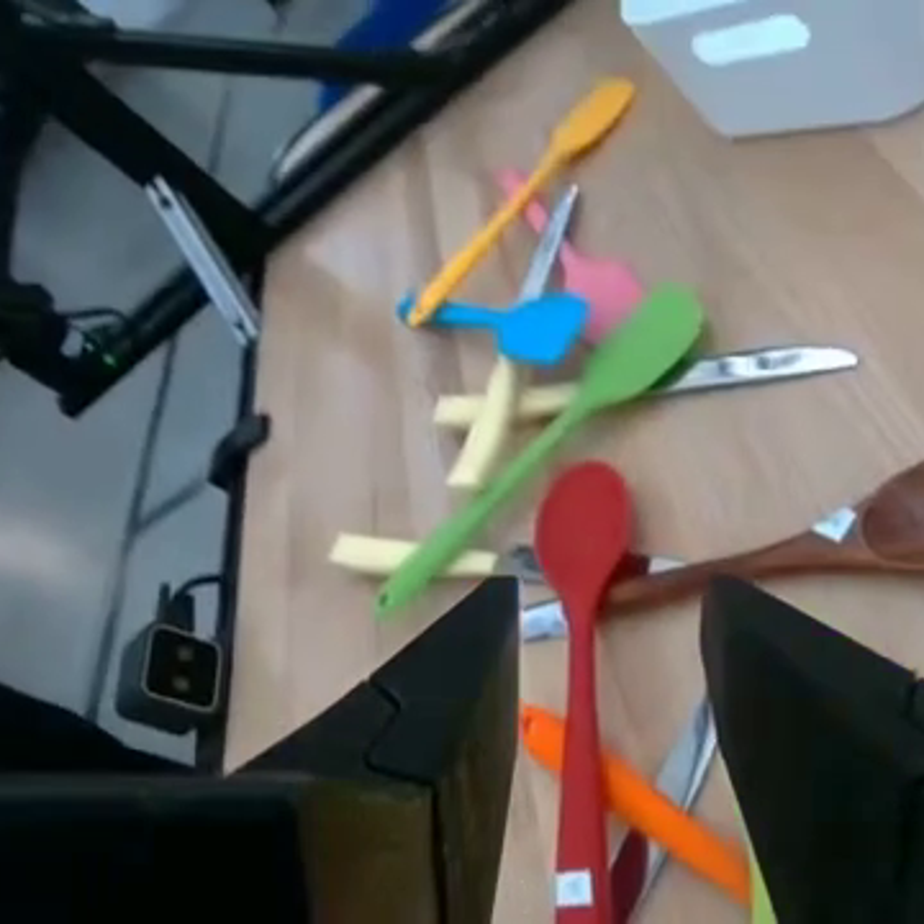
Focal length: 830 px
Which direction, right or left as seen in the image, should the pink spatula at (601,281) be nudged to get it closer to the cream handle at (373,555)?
Left.
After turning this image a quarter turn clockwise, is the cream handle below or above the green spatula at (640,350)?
Above.
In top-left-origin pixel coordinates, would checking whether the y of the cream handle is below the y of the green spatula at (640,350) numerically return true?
No.
